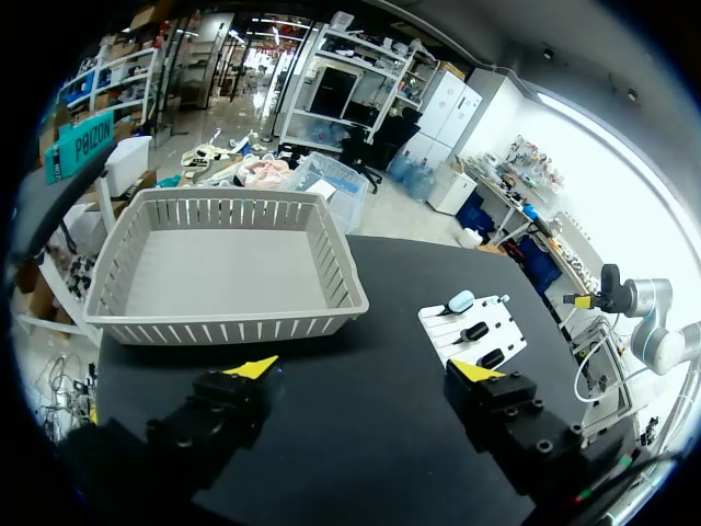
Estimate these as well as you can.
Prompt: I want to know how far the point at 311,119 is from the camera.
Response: Approximately 245.4 centimeters.

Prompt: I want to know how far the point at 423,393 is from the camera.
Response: Approximately 28.9 centimeters.

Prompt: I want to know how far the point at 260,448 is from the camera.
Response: Approximately 17.0 centimeters.

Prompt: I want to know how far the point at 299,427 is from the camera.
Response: Approximately 20.4 centimeters.

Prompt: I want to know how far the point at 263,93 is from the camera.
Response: Approximately 319.3 centimeters.

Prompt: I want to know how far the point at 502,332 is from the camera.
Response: Approximately 44.5 centimeters.

